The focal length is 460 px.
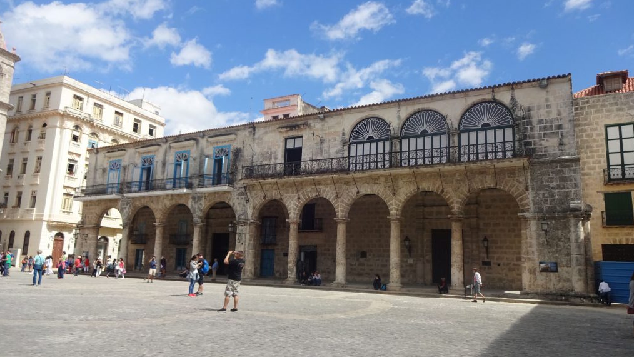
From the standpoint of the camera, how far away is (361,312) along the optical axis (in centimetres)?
1186

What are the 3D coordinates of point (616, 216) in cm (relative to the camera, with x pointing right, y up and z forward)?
(1245, -156, 1922)

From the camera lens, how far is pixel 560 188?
17.8 metres

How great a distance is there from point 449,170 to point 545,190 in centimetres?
368

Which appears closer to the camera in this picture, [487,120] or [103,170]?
[487,120]

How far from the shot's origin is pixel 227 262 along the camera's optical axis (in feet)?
36.8

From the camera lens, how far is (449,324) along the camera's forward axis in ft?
32.4

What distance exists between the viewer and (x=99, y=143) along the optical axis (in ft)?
127

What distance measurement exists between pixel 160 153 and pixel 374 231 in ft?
46.7

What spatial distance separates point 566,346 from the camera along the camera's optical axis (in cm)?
775

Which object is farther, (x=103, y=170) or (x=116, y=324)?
(x=103, y=170)

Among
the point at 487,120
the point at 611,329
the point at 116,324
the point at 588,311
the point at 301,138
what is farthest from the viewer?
the point at 301,138

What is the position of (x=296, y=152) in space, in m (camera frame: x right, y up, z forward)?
(-1.07, 1.35, 24.36)

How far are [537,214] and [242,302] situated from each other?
11869mm

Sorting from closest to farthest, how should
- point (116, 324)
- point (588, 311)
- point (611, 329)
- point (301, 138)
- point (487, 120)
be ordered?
point (116, 324)
point (611, 329)
point (588, 311)
point (487, 120)
point (301, 138)

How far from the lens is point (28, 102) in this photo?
3788cm

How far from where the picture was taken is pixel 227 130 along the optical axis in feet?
87.1

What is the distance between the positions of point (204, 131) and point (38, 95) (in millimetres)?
19090

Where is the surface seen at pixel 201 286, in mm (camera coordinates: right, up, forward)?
(-3804, -3567, 15235)

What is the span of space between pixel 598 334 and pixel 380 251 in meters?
14.8

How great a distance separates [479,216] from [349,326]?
14616 millimetres

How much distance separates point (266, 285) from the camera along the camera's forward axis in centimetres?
2262

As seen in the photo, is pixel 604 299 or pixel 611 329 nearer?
pixel 611 329
